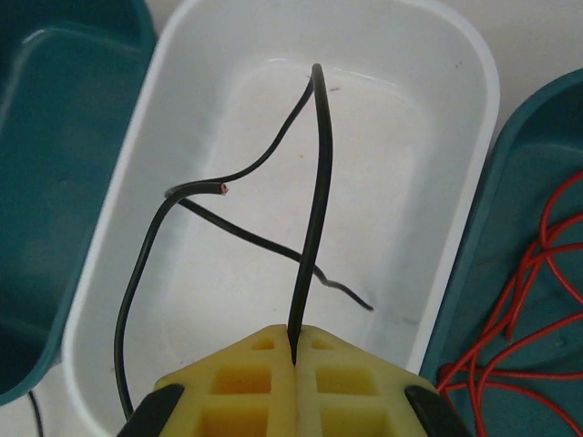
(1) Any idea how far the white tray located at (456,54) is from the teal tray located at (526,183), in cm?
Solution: The distance from the white tray located at (456,54) to the teal tray located at (526,183) is 9.0 centimeters.
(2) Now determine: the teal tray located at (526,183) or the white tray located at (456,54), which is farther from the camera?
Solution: Of the teal tray located at (526,183) and the white tray located at (456,54), the camera is farther from the teal tray.
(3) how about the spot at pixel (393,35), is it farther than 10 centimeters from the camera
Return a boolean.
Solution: True
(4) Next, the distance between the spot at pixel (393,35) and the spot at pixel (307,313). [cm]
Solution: The spot at pixel (393,35) and the spot at pixel (307,313) sit about 16.2 centimeters from each other.
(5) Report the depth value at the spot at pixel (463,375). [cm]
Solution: The range from the camera to the spot at pixel (463,375) is 20.0 centimeters.
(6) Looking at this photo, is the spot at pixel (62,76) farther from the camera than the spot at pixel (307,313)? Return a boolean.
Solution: True
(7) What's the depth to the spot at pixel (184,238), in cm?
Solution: From where the picture was taken, the spot at pixel (184,238) is about 23.3 centimeters away.
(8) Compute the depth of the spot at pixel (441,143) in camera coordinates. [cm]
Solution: The camera depth at the spot at pixel (441,143) is 19.9 centimeters.
